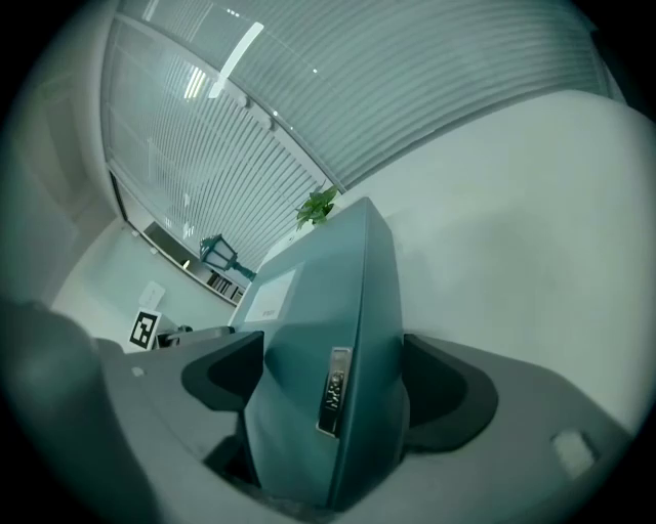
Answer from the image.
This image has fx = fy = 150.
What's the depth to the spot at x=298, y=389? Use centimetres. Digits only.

6

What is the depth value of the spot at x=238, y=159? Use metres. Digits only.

0.41

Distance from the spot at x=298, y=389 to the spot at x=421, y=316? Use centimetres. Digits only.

10

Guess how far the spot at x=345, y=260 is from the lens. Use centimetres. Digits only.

11

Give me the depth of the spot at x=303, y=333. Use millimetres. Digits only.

85

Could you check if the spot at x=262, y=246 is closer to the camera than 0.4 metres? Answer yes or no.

no

